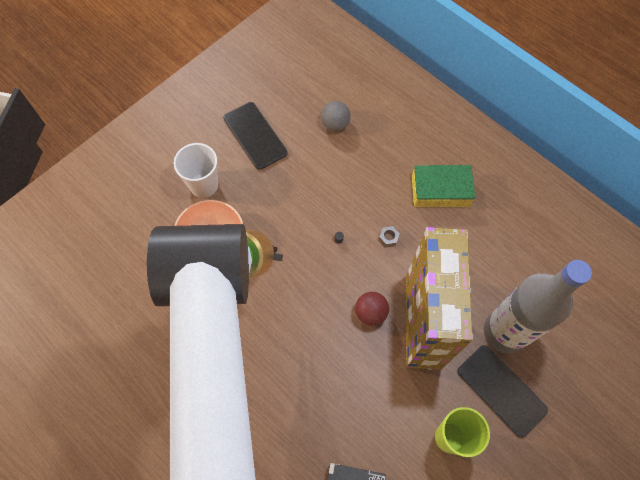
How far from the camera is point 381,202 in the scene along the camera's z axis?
109.3 centimetres

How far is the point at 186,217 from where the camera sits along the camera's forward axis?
104.5 centimetres

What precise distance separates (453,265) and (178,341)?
0.408 metres

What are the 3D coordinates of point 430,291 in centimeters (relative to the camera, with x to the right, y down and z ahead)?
(15.0, 7.0, 80.3)

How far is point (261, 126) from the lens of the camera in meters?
1.145

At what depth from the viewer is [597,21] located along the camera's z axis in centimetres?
211.7

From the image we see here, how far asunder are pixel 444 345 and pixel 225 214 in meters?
0.460

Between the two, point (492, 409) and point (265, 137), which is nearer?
point (492, 409)

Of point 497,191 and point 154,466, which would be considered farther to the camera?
point 497,191

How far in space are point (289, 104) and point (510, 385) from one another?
66.2cm

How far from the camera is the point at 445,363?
0.924 metres

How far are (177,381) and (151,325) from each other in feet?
1.579

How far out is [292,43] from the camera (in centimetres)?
123.4

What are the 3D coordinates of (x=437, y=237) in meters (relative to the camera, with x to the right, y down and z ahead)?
(0.166, -0.004, 0.834)

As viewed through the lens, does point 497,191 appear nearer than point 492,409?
No

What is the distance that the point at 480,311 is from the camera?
1013mm

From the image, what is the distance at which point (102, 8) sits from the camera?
2.124 metres
